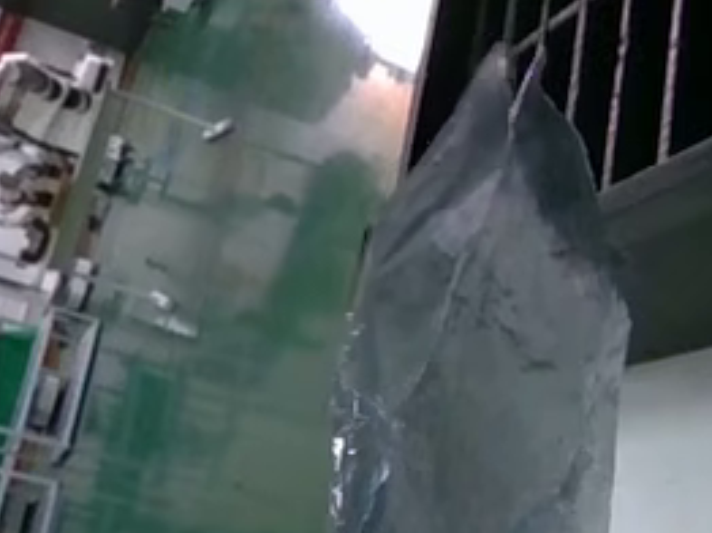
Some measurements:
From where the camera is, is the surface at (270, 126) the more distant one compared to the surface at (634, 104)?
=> yes
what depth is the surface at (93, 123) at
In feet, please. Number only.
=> 15.2
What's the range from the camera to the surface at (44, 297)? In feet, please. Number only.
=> 20.9
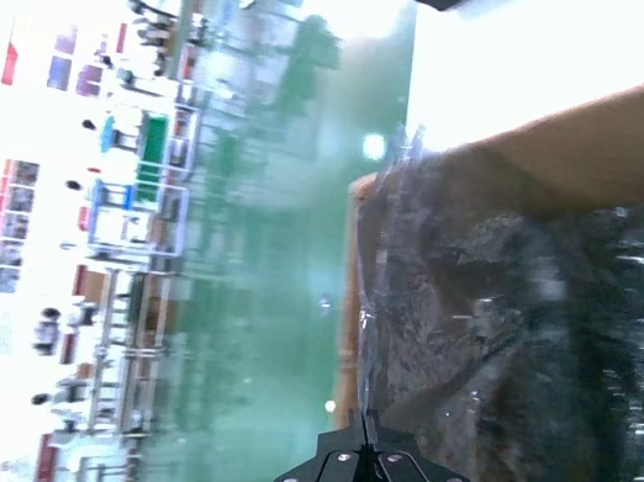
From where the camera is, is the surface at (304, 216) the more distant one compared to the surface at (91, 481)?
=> no
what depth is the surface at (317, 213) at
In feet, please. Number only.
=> 8.6
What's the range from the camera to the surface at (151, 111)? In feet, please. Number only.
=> 19.8
